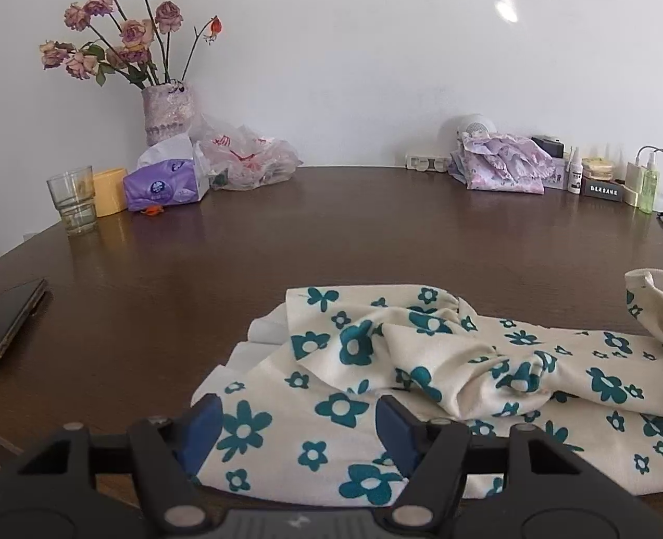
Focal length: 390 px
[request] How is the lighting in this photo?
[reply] Soft and fairly even indoor light
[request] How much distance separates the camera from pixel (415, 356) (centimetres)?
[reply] Pixel (415, 356) sits about 19 cm away.
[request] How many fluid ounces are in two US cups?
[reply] Two US cups hold 16 US fluid ounces.
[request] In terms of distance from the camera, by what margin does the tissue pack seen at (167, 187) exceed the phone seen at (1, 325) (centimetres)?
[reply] About 34 cm.
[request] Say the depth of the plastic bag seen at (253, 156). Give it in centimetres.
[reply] The depth is 76 cm.
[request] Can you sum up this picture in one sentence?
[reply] A gripper faces a cream fabric item with teal flowers on a dark brown table, with a vase of flowers, a glass, bags and small items toward the back.
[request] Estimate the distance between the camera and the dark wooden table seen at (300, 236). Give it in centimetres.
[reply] That's 47 cm.
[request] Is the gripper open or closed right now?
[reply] The gripper is open, with a gap between its two fingers.
